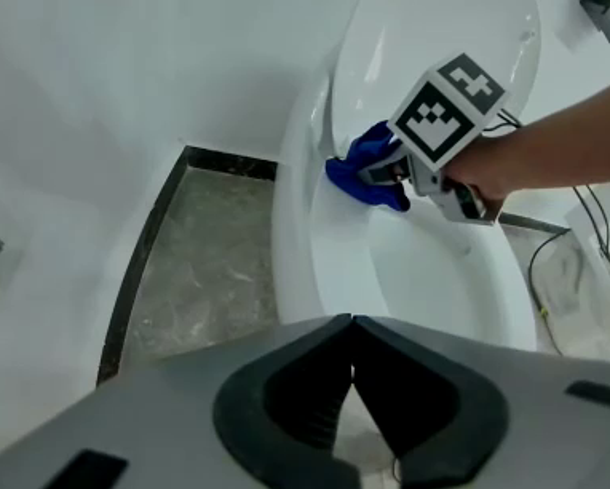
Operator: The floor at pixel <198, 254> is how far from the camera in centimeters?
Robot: Depth: 65.4 cm.
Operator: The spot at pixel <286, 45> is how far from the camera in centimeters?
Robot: Depth: 47.4 cm.
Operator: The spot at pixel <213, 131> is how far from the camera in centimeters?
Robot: Depth: 69.3 cm.
